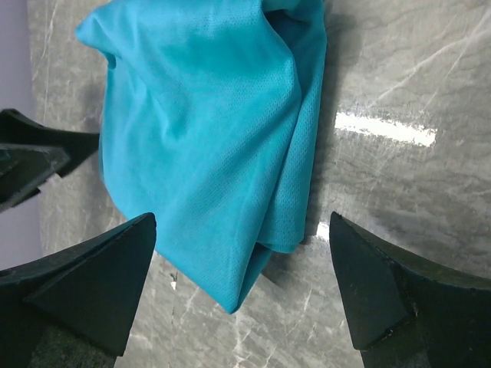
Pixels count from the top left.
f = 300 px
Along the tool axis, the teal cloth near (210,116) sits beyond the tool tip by 8 centimeters.
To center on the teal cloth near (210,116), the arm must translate left.
